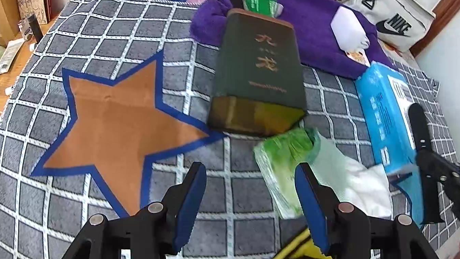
Suppose the green packet at (x=259, y=5) doesn't move. Would the green tissue pack at (x=281, y=167) have to travel farther from the camera or closer to the camera to reach it?
Answer: Farther
Which vertical direction in the frame gets the mint cuff at (x=342, y=170) over to the purple towel at (x=308, y=20)?
Answer: Up
Seen from the camera, does the purple towel at (x=308, y=20) appear farther or closer than the blue pack at (x=387, y=116)?
Answer: Farther
Is the dark green box at (x=257, y=75) too wide to fit between the fingers when they open to 39 millimeters? True or false?
Answer: True
which way does the white sponge at (x=348, y=27) need to move to get to the green packet at (x=259, y=5)? left or right?
Answer: Left
Which way does the purple towel at (x=308, y=20) need to move relative to the camera to reach the dark green box at (x=257, y=75), farther or closer?
Answer: Closer
From the camera's view, to reach the mint cuff at (x=342, y=170), which way must the dark green box at (x=257, y=75) travel horizontally?
Answer: Right
Right or left: which way would the purple towel at (x=308, y=20) need to move to be horizontally centred in the frame?
Answer: Left
